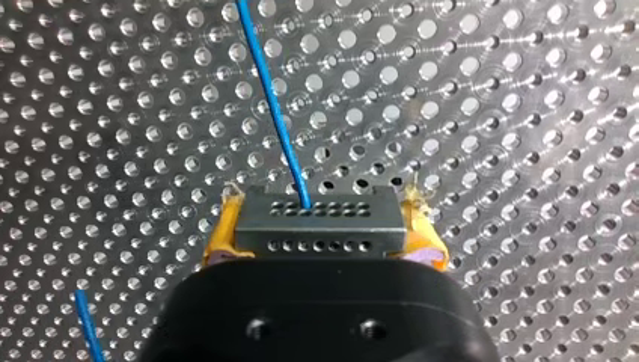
Depth check: which is nearer the camera, the grey connector at (x=317, y=213) or the spot at pixel (x=505, y=325)? the grey connector at (x=317, y=213)
What distance separates the table at (x=513, y=106) from the camera? 0.228 metres
The spot at pixel (x=553, y=134) and the spot at pixel (x=356, y=279): which of them is farther from the lens? the spot at pixel (x=553, y=134)
